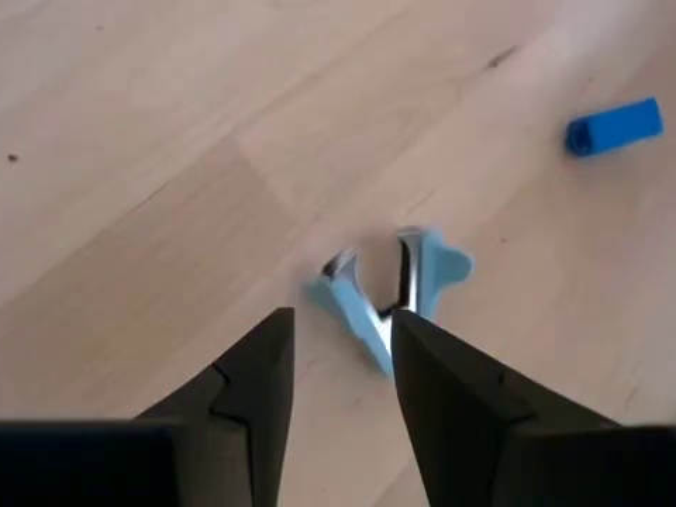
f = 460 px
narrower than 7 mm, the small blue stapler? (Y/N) N
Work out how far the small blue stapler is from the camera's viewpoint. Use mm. It's roughly 197 mm from the lens.
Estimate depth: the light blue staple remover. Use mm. 175 mm from the camera.
